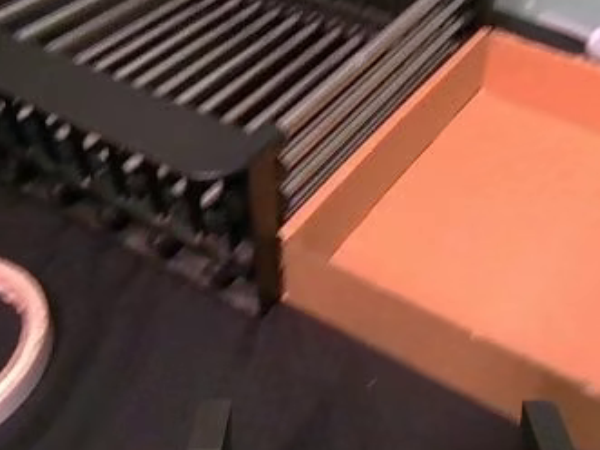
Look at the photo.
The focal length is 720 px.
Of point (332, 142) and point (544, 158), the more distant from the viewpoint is point (544, 158).
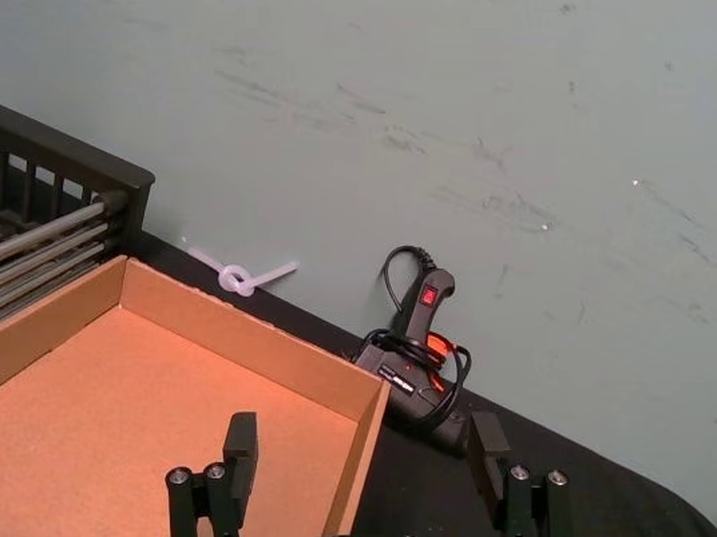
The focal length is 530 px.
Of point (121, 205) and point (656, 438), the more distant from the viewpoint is point (656, 438).
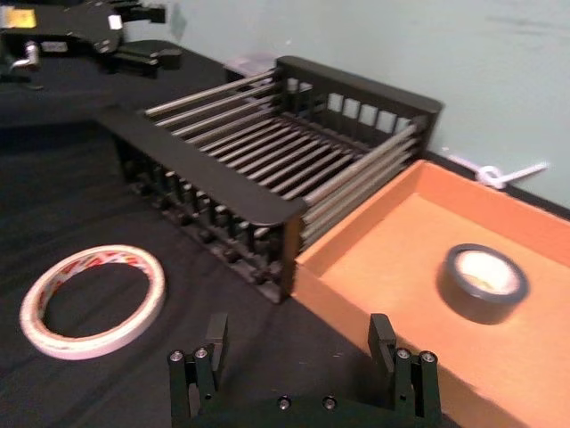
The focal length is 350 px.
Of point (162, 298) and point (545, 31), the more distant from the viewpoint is point (545, 31).
